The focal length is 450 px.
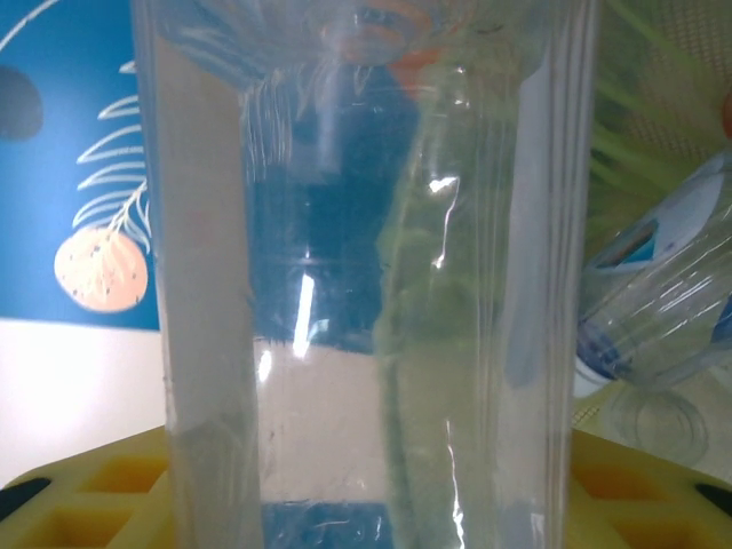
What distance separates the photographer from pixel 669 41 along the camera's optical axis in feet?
0.56

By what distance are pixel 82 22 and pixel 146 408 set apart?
218 mm

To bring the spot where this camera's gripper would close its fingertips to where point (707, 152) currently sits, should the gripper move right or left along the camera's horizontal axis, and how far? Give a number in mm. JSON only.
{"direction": "right", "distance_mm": 157}

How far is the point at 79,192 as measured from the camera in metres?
0.24

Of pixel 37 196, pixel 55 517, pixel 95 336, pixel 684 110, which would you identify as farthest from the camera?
pixel 95 336

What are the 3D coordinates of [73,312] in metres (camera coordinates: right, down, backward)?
(-0.167, 0.022, -0.257)

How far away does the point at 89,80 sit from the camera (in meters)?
0.23

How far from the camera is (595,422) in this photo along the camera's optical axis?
212 millimetres

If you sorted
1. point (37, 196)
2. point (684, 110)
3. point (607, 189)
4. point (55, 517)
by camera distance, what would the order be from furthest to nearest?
point (37, 196), point (607, 189), point (684, 110), point (55, 517)

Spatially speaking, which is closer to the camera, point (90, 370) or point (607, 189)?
point (607, 189)

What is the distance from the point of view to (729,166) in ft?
0.53

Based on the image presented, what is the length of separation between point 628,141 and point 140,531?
0.23m

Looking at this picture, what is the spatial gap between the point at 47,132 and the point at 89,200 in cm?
3.9

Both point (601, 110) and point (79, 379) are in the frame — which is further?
point (79, 379)

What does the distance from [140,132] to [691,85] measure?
26.2 centimetres

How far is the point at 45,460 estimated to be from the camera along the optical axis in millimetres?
277

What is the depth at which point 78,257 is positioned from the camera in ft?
0.82

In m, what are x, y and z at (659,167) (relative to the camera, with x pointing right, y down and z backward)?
(0.139, -0.050, -0.210)

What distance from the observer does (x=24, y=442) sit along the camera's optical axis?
0.27 meters

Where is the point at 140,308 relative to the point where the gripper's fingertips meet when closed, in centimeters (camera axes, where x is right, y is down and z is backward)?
(-13.3, -1.4, -17.0)

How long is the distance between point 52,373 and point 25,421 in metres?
0.04

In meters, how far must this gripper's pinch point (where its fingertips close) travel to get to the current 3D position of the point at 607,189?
0.18

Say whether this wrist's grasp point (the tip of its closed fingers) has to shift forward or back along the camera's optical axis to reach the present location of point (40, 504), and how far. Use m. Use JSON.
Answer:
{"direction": "back", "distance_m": 0.036}

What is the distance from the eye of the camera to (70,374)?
0.873 feet

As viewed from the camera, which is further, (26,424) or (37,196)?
(26,424)

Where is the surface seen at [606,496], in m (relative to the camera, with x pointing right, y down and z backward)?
(0.039, 0.036, -0.071)

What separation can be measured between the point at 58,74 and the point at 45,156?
4.2cm
